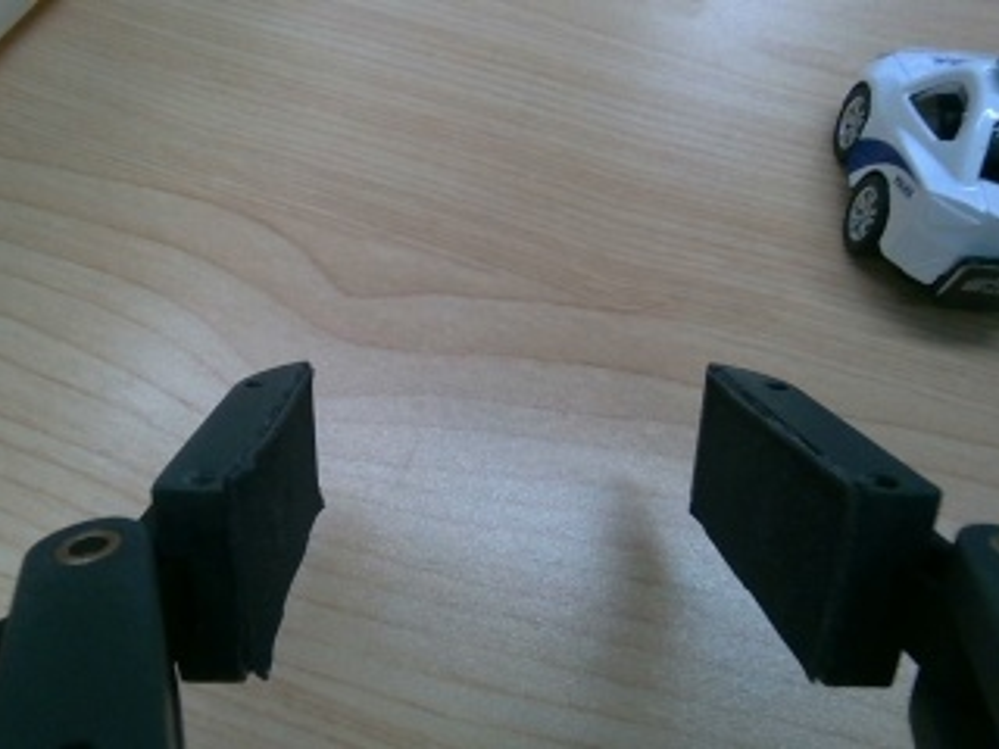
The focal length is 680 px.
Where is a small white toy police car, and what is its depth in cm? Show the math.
Location: (972, 132)
Edges: (972, 54), (972, 304)
Apparent size = 304 - 54 = 250 px
Real size ~ 4.6 cm
Distance from the camera = focal length * real size / apparent size = 680 * 4.6 / 250 = 12.5 cm
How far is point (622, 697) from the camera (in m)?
0.108
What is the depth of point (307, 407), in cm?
9.1
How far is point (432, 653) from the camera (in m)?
0.111
